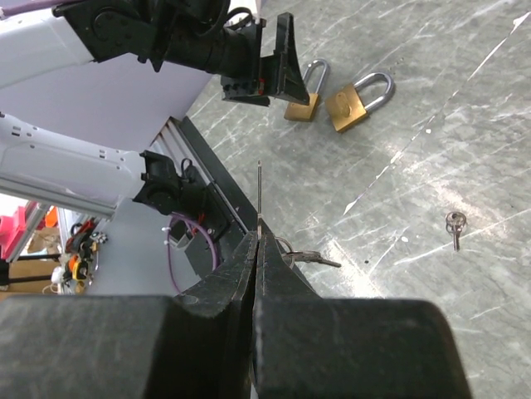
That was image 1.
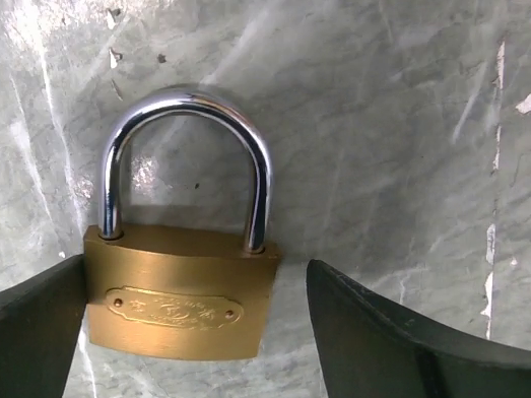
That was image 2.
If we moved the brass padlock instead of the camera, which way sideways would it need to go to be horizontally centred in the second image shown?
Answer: Right
